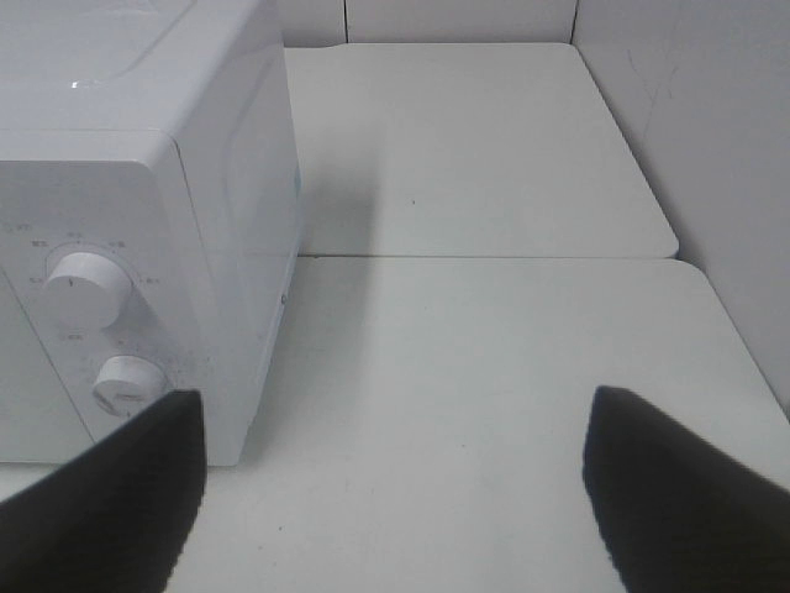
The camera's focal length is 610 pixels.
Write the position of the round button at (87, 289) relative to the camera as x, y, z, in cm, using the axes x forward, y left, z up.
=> (29.9, 14.8, -0.8)
